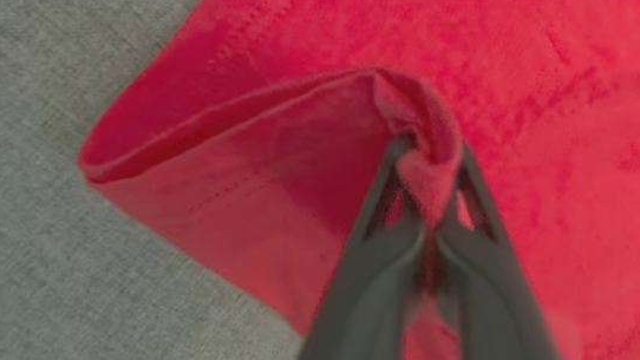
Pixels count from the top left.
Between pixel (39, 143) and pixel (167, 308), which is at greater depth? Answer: Pixel (167, 308).
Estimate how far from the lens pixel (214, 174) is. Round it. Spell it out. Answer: Fifteen centimetres.
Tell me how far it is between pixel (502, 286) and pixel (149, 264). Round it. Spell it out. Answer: Eleven centimetres.
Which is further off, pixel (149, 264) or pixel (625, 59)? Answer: Pixel (625, 59).
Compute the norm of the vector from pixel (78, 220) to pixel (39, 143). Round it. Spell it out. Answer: Two centimetres.
